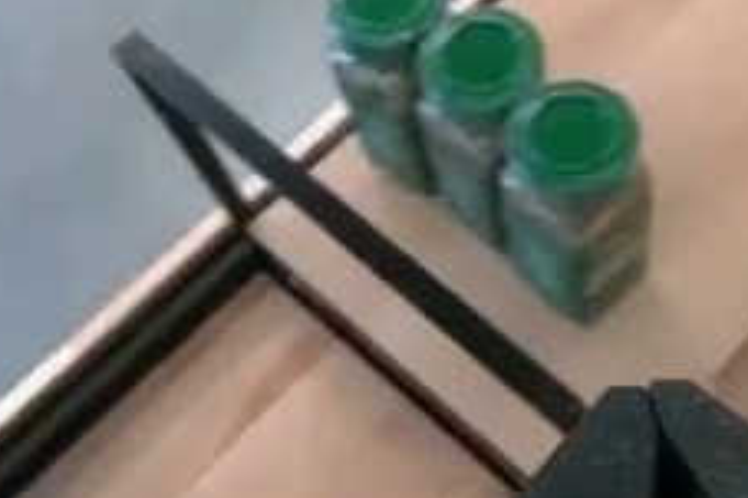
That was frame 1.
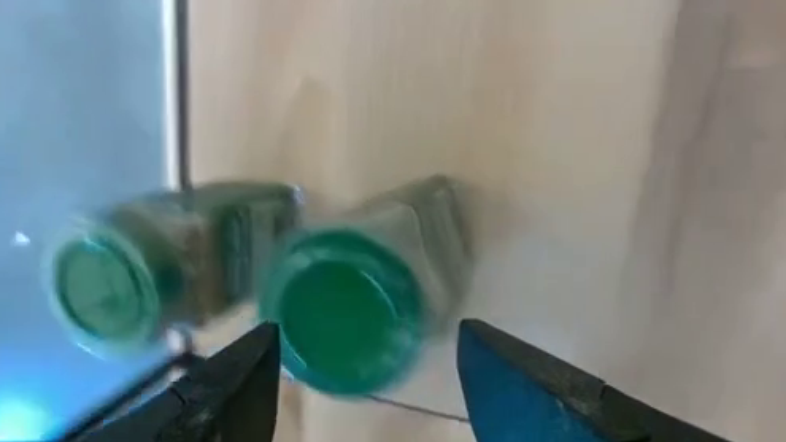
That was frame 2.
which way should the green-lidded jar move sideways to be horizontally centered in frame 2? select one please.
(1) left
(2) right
2

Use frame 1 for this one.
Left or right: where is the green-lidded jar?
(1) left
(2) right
2

